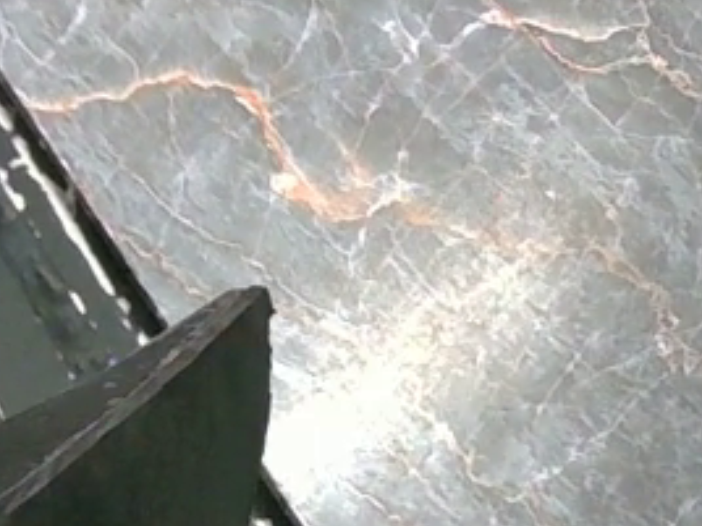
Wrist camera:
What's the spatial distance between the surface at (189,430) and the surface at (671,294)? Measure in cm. 15.8 cm
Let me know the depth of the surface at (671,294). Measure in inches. 9.8 in
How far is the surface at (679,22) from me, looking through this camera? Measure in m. 0.262 m
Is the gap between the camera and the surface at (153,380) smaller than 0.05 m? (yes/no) no
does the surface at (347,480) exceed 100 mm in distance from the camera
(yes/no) yes
